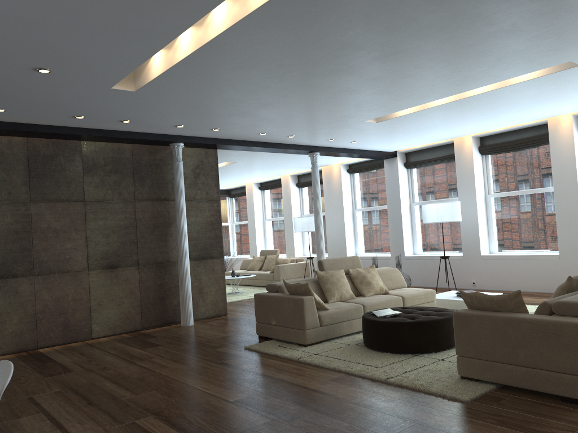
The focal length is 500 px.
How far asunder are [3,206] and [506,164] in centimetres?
855

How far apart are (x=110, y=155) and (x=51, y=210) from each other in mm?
1192

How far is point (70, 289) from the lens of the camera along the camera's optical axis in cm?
709

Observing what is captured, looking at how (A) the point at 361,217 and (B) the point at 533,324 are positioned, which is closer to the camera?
(B) the point at 533,324

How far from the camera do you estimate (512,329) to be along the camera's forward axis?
12.6 ft

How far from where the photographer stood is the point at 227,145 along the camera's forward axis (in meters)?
8.45

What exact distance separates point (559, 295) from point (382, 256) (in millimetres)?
7300

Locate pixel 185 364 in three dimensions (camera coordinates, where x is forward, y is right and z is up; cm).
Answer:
(542, -111, -160)

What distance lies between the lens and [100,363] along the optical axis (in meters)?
5.71

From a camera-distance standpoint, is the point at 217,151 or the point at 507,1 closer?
the point at 507,1

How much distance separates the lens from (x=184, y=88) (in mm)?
5451

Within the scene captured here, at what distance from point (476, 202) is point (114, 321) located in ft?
22.6

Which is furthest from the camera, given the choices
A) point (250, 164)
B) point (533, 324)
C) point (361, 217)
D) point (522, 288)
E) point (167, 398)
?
point (361, 217)

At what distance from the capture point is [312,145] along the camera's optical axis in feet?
31.3

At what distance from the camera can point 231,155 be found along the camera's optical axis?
33.1 ft

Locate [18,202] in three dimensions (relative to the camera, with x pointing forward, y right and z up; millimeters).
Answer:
(6757, -3646, 194)

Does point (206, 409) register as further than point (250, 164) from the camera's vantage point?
No

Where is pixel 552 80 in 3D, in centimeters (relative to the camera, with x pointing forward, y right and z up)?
(615, 324, 167)

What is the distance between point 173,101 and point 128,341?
3.34m

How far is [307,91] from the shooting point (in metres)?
5.88

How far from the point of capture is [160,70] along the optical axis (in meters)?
4.95

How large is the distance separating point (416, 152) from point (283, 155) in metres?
3.01

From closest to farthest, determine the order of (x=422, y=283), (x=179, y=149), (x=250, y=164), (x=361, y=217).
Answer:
1. (x=179, y=149)
2. (x=422, y=283)
3. (x=250, y=164)
4. (x=361, y=217)
